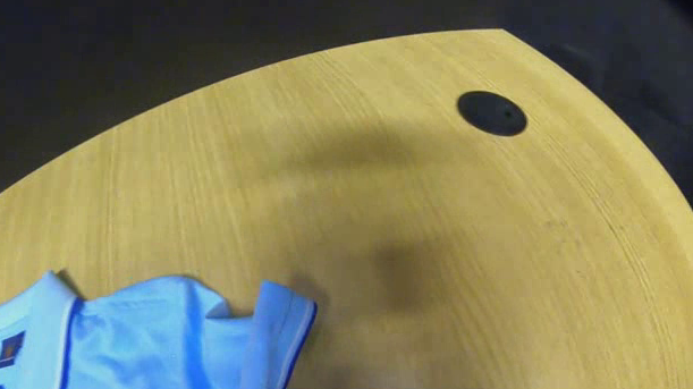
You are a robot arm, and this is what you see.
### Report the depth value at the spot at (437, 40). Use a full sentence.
Seen from the camera, the spot at (437, 40) lies at a depth of 32.0 cm.

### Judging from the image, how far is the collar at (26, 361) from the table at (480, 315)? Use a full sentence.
Taking depth into account, the collar at (26, 361) and the table at (480, 315) are 28.5 cm apart.

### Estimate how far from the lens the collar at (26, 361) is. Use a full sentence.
The distance between the lens and the collar at (26, 361) is 14.6 cm.

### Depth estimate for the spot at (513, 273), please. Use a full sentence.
The z-distance from the camera to the spot at (513, 273) is 17.7 cm.

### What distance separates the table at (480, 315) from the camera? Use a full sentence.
The camera's distance to the table at (480, 315) comes out to 16.4 cm.

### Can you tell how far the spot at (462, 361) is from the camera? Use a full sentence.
The distance from the camera to the spot at (462, 361) is 15.1 cm.

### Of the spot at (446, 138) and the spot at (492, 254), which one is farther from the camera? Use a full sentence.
Of the spot at (492, 254) and the spot at (446, 138), the one with the larger depth is the spot at (446, 138).

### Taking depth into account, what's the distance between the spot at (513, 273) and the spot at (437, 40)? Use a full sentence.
A string stretched from the spot at (513, 273) to the spot at (437, 40) would measure 25.7 cm.

